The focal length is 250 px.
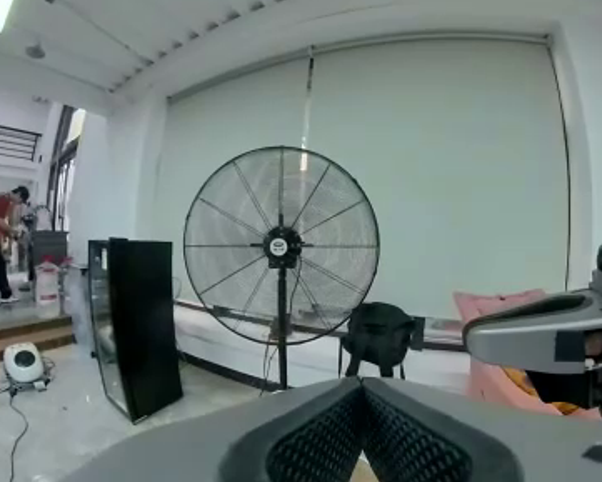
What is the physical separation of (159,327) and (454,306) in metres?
1.782

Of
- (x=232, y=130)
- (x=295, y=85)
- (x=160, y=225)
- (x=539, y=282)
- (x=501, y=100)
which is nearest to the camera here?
(x=539, y=282)

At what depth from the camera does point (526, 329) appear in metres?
0.104

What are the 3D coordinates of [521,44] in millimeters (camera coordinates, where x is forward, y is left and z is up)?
(1066, -1412, 1431)

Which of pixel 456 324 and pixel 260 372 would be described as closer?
pixel 456 324

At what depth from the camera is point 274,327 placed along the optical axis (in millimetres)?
1068

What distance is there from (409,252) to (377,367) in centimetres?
71.8

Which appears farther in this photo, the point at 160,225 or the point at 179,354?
the point at 160,225

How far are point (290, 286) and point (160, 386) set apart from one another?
3.873 feet

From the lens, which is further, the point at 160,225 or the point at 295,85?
the point at 160,225

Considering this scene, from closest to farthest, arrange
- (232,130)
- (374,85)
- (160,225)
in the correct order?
1. (374,85)
2. (232,130)
3. (160,225)

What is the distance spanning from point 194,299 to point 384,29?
108.07 inches

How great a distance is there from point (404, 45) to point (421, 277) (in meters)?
1.650

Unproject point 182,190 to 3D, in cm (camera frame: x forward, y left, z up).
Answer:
(236.6, 112.6, 47.1)

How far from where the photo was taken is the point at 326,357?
1476mm

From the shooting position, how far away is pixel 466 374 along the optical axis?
1.071 metres

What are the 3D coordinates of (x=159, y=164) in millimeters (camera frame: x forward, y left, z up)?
(2585, 1523, 808)

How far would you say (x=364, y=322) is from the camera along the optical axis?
1.366 m

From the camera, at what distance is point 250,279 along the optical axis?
3.504 ft

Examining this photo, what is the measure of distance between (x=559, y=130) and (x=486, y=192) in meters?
0.676

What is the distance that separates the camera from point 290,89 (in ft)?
6.122

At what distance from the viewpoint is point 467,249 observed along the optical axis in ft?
4.109

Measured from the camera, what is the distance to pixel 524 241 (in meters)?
1.090
